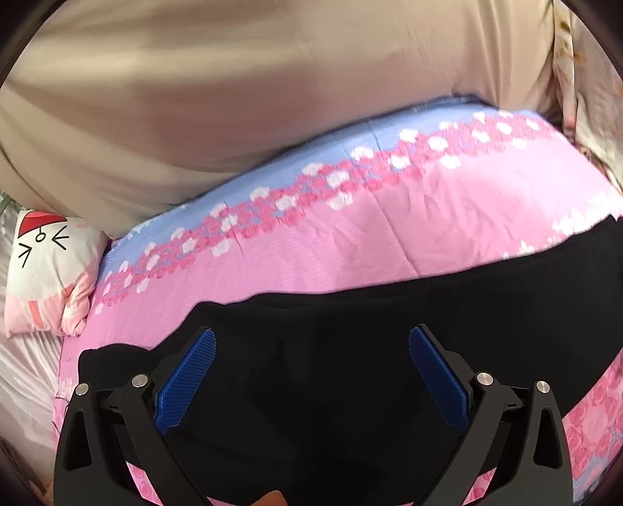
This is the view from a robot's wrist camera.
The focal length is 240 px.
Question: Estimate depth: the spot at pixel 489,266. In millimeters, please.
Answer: 189 mm.

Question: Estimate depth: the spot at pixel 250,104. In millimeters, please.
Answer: 299 mm.

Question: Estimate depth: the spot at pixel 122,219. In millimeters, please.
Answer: 484 mm.

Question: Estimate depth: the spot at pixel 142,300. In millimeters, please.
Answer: 345 mm.

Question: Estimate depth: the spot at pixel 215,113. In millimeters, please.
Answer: 297 mm.

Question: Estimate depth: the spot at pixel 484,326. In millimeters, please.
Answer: 158 mm.

